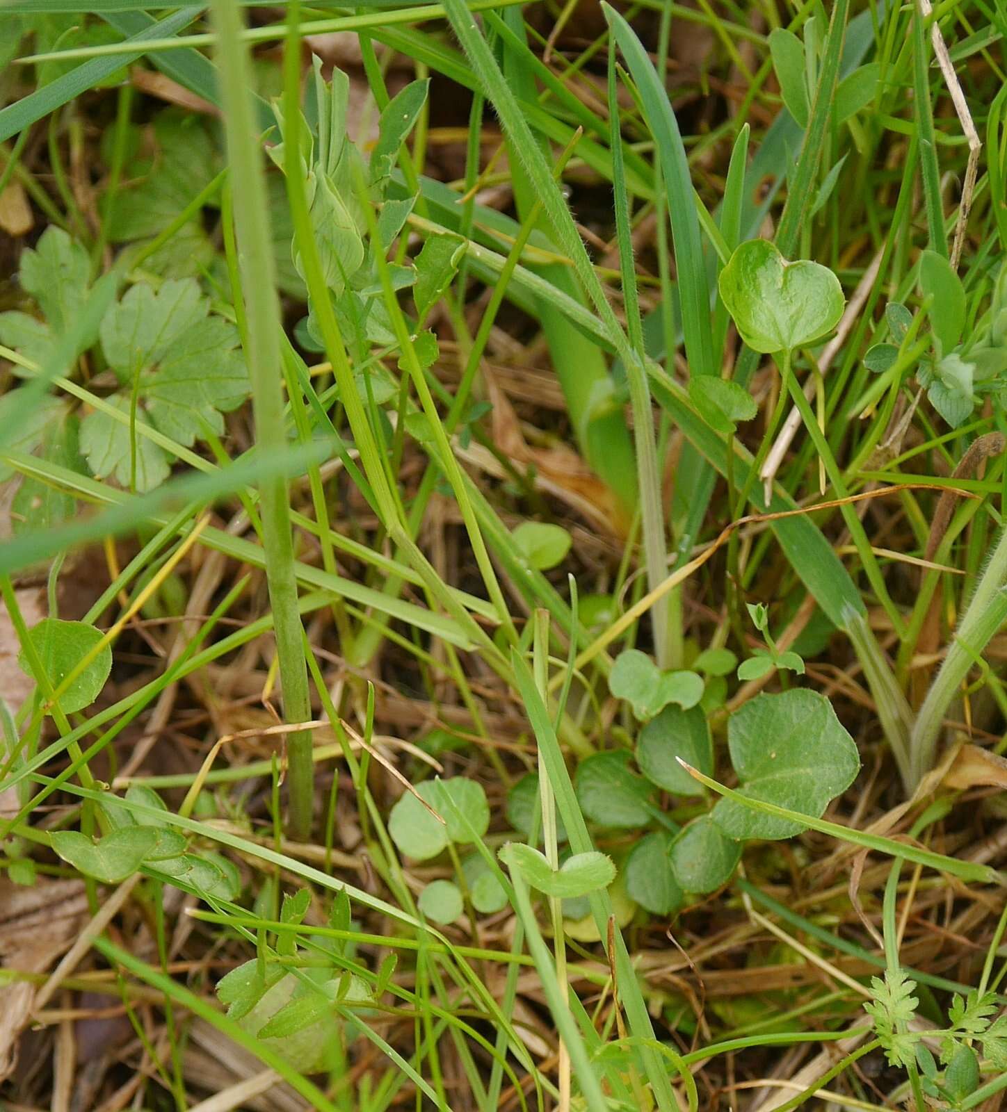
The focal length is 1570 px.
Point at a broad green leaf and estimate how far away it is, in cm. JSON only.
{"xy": [786, 762], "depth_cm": 21.0}
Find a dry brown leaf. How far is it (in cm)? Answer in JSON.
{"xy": [556, 467], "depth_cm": 25.4}
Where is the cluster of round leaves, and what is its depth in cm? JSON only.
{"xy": [713, 841], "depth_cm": 21.2}
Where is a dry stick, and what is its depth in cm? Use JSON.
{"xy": [821, 365], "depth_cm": 23.2}
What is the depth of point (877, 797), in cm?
23.5
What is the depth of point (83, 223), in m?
0.267
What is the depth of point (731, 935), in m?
0.229
